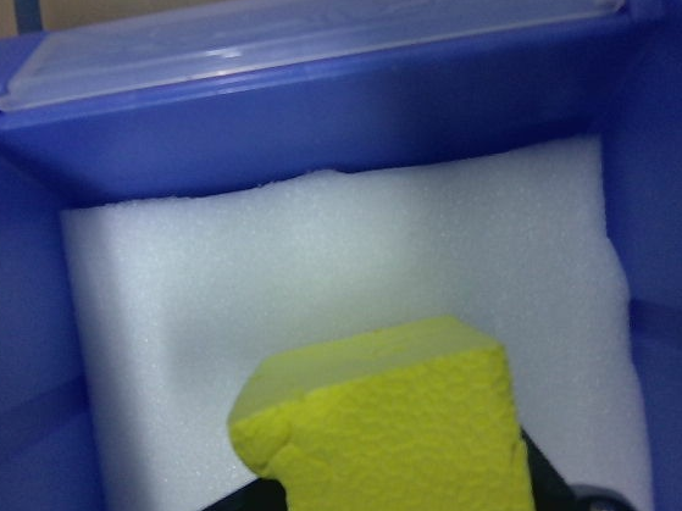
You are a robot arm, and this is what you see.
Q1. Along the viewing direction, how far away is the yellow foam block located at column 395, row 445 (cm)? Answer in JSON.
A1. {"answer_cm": 11.9}

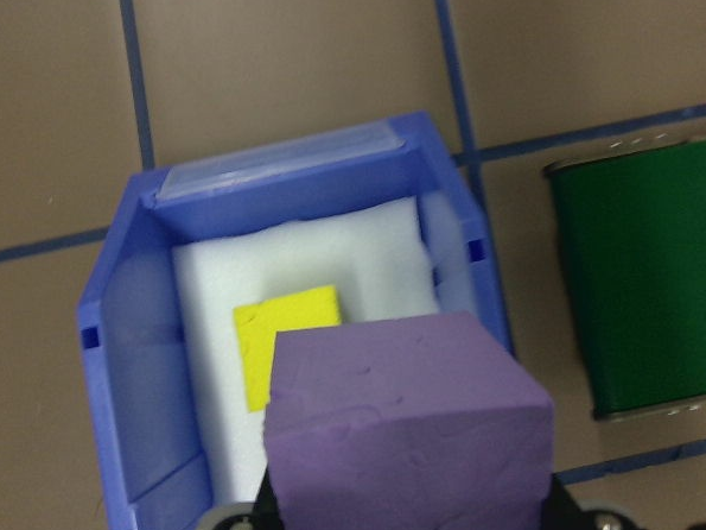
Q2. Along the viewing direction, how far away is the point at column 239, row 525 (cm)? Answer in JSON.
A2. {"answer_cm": 10.8}

